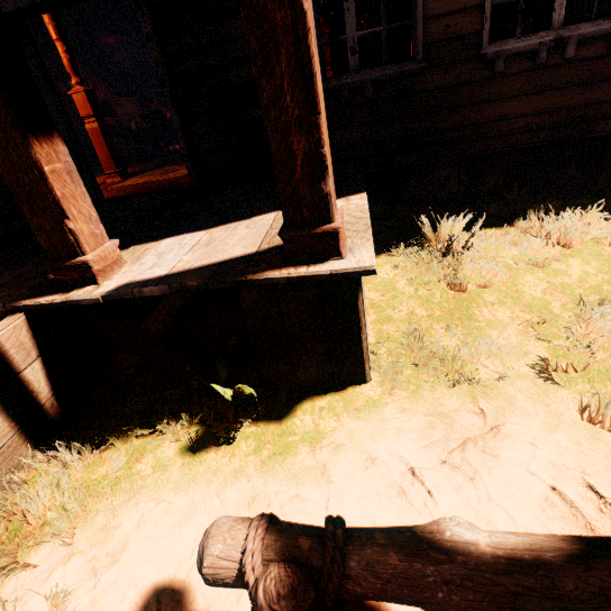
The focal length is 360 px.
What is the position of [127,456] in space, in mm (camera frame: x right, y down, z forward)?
(-1196, 1014, 2376)

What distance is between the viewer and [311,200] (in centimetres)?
200

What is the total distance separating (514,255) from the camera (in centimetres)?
327

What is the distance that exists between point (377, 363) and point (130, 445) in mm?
1827

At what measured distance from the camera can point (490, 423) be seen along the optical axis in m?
2.15

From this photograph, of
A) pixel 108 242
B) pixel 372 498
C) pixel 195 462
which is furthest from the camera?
pixel 108 242

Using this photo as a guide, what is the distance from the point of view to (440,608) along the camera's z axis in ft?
2.64

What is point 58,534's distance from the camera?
1.88 meters

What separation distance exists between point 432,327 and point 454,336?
0.17 meters

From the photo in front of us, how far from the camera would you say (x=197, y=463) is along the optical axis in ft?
7.28

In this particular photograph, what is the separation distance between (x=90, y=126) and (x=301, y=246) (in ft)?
23.0

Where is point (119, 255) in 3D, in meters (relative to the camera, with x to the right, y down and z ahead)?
(-1.39, -0.37, 2.64)

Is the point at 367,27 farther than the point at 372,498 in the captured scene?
Yes

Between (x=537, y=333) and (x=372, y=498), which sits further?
(x=537, y=333)

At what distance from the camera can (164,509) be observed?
6.56 feet

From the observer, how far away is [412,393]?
8.00 feet

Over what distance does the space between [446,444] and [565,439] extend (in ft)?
1.99

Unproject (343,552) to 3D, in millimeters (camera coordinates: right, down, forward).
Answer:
(89, 588, 858)

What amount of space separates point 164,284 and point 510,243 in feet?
9.87

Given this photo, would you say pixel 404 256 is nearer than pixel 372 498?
No

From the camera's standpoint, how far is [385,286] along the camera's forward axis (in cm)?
312

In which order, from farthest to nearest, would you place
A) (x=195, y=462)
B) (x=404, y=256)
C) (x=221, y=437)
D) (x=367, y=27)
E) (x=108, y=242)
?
(x=367, y=27) → (x=404, y=256) → (x=108, y=242) → (x=221, y=437) → (x=195, y=462)

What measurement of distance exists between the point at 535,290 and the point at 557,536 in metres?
2.62
